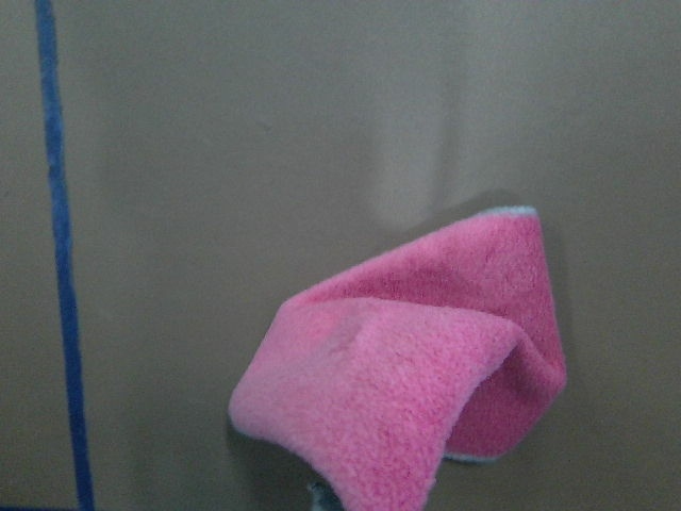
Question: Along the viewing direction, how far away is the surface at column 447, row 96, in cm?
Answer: 23.9 cm

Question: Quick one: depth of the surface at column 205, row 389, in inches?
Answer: 10.9 in

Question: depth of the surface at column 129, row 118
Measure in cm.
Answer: 24.6 cm

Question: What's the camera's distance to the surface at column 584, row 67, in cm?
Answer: 23.4 cm

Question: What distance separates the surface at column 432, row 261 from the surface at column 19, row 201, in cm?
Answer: 21.6 cm

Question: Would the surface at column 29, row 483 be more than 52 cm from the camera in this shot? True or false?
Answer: false

